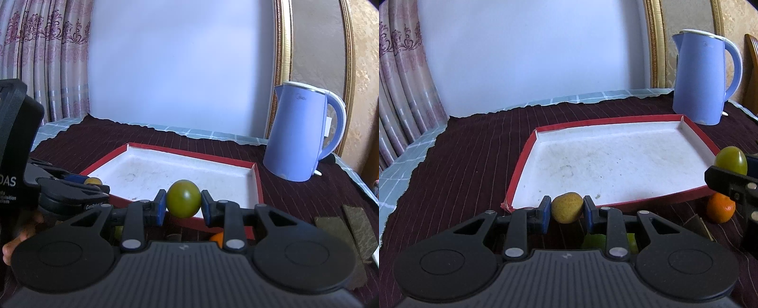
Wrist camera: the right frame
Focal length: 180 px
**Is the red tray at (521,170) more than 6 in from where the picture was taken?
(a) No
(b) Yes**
b

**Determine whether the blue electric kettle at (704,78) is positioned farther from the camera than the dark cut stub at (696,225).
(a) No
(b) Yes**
b

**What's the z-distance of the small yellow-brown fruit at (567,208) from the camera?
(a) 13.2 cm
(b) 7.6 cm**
a

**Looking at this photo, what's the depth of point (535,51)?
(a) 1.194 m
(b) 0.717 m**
b

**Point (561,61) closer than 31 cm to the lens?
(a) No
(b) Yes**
a

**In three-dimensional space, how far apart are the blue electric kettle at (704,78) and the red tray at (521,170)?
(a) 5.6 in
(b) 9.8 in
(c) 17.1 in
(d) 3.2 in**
c

